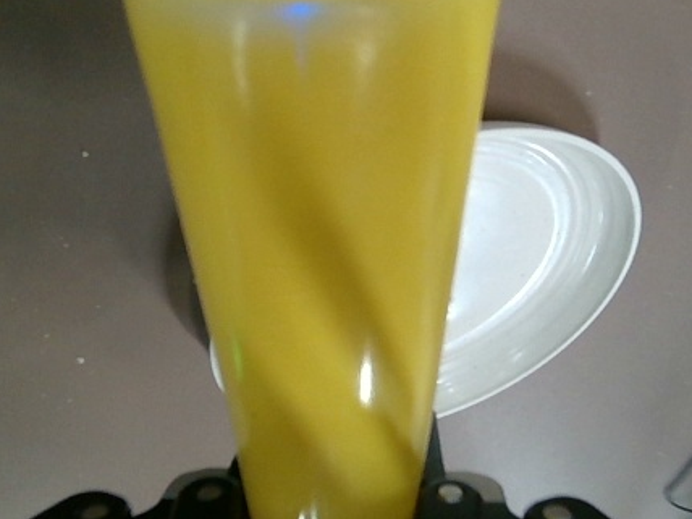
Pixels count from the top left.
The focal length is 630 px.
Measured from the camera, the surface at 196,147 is 82 millimetres away.
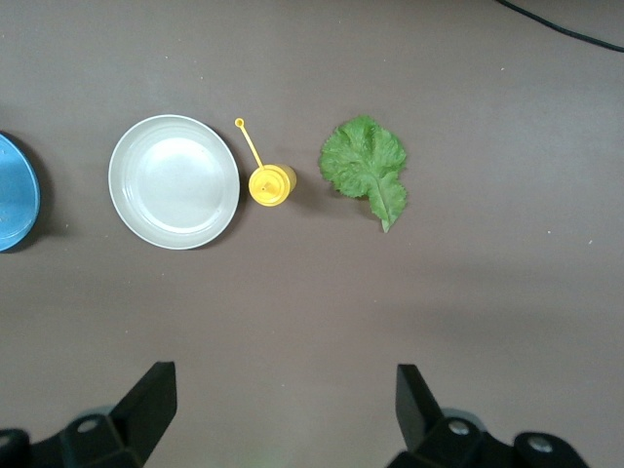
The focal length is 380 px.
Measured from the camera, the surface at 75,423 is 106 millimetres away.
